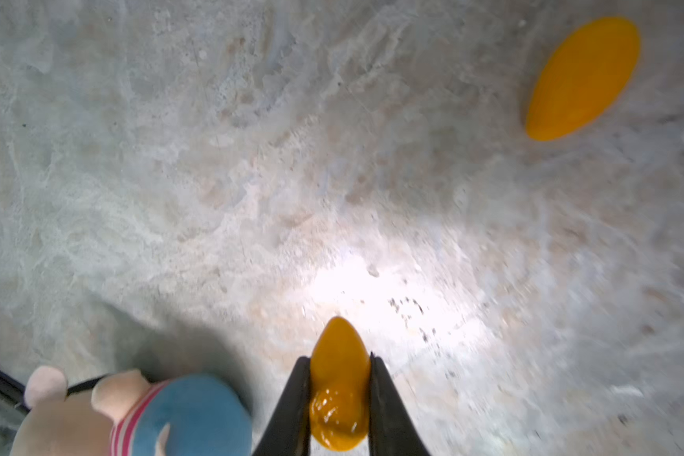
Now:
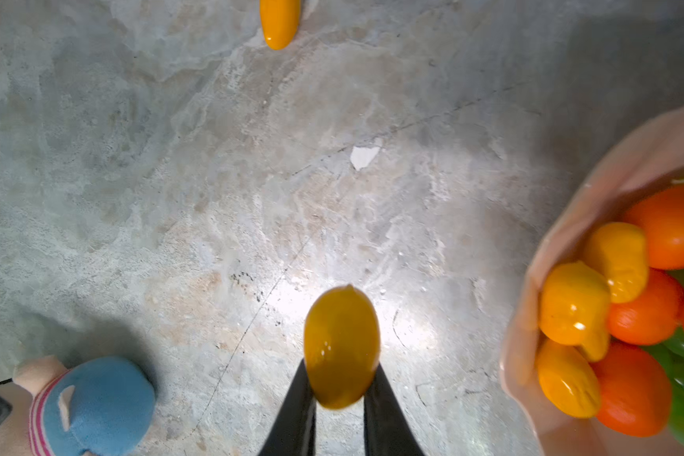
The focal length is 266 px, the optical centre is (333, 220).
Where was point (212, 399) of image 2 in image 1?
hidden
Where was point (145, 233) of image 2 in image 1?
[261, 225]
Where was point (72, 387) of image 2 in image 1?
[168, 426]
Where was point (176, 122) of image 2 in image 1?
[339, 59]
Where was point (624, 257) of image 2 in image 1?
out of view
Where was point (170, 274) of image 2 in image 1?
[290, 285]
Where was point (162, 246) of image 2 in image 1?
[285, 246]
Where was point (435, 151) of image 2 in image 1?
out of view
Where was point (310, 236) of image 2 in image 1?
[549, 261]
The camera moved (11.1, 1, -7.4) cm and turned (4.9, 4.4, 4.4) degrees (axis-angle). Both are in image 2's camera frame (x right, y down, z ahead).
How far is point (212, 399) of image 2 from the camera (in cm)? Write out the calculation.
In image 1: hidden, so can't triangulate
Depth by eye ≈ 26.1 cm
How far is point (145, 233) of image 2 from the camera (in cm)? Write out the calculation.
In image 1: (261, 225)
Lens distortion: small
With the camera's turn undone = (261, 225) rotated by (-4.9, -4.4, -4.4) degrees = (240, 255)
Shift in x = 240 - 145 = 95 px
Pixels from centre = 240 - 333 = -93 px
Depth = (focal length · move right - pixels from centre · move ahead) / shift = (266 · 11.1 - (-93) · (-7.4)) / 95 = (2952.6 - 688.2) / 95 = 2264.4 / 95 = 23.8 cm
